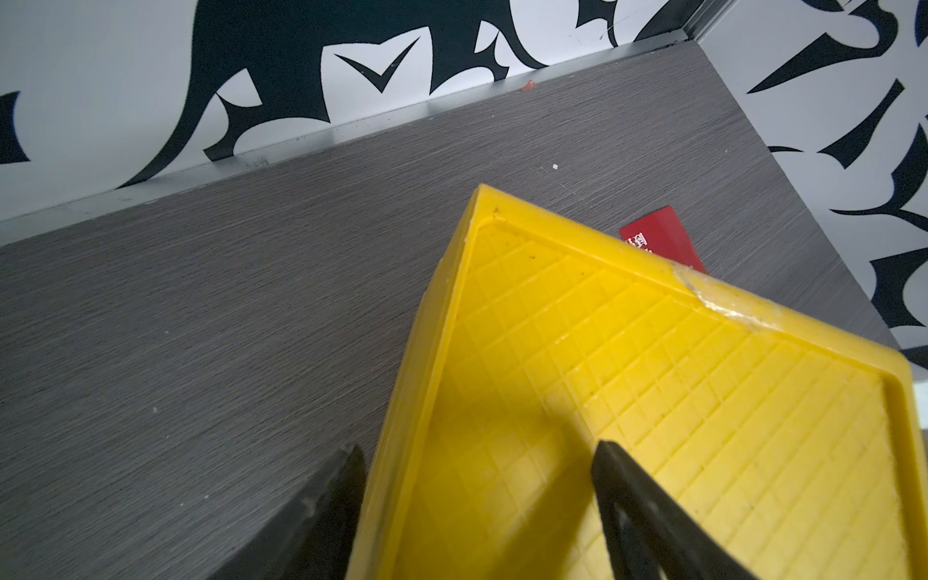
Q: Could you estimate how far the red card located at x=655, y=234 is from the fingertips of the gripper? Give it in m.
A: 0.413 m in a straight line.
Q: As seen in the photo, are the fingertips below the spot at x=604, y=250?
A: Yes.
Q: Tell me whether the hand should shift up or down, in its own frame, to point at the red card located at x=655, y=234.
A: Move down.
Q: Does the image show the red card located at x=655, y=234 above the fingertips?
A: Yes.
